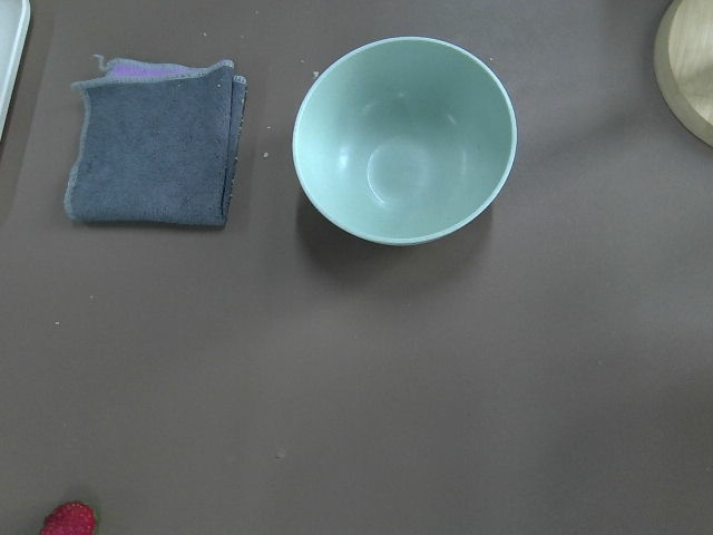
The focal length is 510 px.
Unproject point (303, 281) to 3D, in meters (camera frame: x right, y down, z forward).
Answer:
(-0.038, 0.011, 0.359)

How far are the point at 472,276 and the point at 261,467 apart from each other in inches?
7.39

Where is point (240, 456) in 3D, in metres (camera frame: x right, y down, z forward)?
(-0.078, 0.126, 0.341)

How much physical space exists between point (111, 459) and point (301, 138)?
253mm

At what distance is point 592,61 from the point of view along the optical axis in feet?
1.190

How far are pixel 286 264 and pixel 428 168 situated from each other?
0.391 feet

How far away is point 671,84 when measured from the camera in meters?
0.343

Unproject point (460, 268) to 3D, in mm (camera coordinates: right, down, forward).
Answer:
(69, 1, 346)

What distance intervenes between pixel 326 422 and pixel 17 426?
226 mm

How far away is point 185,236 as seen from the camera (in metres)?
0.379

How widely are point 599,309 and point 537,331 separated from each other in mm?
42

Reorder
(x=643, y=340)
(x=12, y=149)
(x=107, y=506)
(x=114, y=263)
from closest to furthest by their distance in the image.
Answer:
(x=643, y=340), (x=107, y=506), (x=114, y=263), (x=12, y=149)

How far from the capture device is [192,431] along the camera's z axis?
349 mm

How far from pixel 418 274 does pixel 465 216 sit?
64 millimetres

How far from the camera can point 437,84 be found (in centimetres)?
33.9

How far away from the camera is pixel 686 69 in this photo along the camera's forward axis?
13.38 inches

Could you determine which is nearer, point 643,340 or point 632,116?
point 643,340

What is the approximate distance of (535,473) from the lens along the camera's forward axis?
31.4 centimetres

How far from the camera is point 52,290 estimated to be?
385 mm

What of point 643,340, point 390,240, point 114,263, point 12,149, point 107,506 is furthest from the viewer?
point 12,149

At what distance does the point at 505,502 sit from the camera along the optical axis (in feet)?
1.027

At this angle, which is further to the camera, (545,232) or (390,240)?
(545,232)

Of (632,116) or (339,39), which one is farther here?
(339,39)
